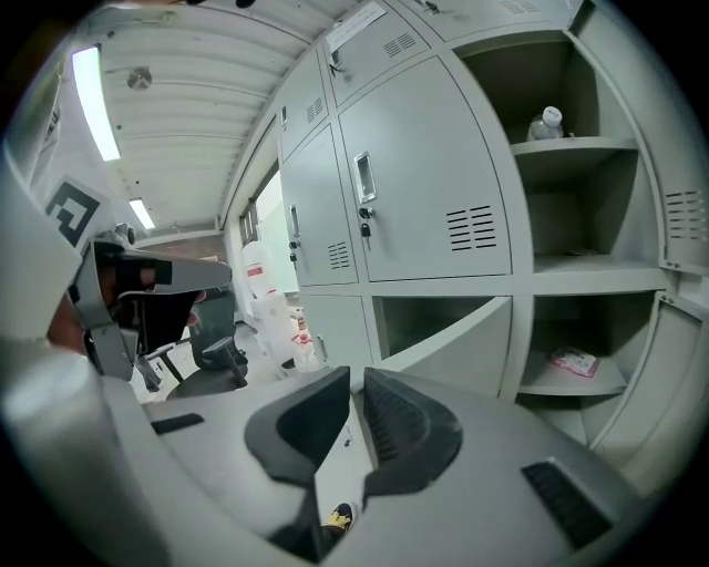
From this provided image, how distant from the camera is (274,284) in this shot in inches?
59.09

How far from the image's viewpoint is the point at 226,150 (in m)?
1.58

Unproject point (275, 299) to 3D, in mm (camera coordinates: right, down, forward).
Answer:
(-746, 138, 1437)

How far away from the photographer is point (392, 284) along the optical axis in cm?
32.6

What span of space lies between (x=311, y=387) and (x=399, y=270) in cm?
26.6

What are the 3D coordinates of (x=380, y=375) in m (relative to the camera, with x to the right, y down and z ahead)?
(0.014, 0.056, 0.094)

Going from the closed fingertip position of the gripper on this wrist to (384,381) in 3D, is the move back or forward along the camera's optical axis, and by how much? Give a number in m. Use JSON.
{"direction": "back", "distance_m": 0.019}

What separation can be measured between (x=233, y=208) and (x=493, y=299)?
4113 mm

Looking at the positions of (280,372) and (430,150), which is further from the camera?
(280,372)

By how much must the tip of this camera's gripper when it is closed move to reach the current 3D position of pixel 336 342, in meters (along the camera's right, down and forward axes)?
(-0.058, 0.128, 0.395)

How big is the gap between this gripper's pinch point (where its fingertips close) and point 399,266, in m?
0.24

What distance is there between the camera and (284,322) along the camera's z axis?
1471mm

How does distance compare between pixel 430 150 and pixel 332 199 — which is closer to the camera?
pixel 430 150

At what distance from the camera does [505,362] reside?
0.648ft

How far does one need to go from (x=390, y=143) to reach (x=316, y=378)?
1.214ft

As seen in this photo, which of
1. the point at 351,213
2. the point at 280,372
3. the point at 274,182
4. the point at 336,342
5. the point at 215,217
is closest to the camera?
the point at 351,213

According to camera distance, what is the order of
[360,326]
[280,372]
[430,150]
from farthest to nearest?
[280,372]
[360,326]
[430,150]

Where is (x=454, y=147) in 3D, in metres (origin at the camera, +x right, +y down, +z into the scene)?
(0.150, -0.211, 0.193)

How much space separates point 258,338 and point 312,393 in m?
1.90

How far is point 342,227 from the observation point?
379 millimetres

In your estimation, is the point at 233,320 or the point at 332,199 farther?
the point at 233,320

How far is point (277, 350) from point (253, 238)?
2.52 m

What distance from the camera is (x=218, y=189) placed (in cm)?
240.8

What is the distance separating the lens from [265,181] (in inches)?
86.76

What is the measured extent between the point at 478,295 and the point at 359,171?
325 mm

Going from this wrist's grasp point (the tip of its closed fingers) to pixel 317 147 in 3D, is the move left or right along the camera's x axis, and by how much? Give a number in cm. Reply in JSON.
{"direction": "left", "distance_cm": 10.1}

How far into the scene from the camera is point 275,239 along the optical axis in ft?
7.58
